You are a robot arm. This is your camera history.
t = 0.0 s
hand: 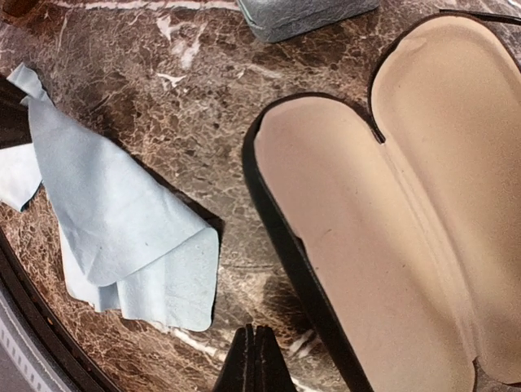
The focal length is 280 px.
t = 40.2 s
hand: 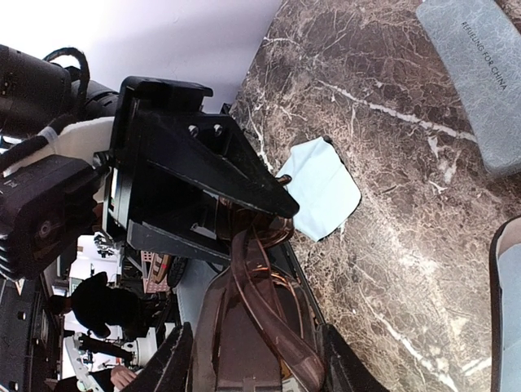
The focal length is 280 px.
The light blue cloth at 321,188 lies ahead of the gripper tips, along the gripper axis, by 8.9 in.
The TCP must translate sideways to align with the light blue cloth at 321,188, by 3.1 in right.
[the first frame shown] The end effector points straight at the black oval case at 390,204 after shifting 2.0 in right and 1.7 in up.
